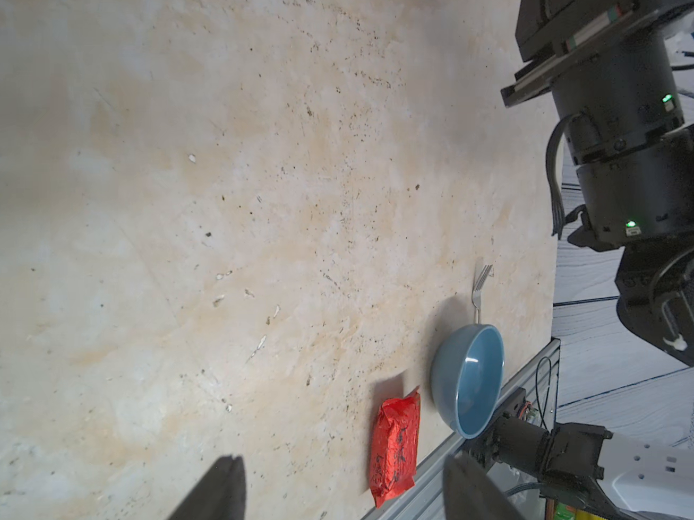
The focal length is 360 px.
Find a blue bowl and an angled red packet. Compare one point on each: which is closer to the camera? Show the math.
Blue bowl: at (458, 383), depth ≈ 35.0 cm
Angled red packet: at (394, 434), depth ≈ 31.1 cm
Comparison: 31.1 < 35.0
Closer to the camera: angled red packet
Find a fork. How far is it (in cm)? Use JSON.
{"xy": [483, 275], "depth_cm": 44.6}
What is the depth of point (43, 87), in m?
0.150
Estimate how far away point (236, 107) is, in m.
0.208
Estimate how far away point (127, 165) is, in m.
0.173
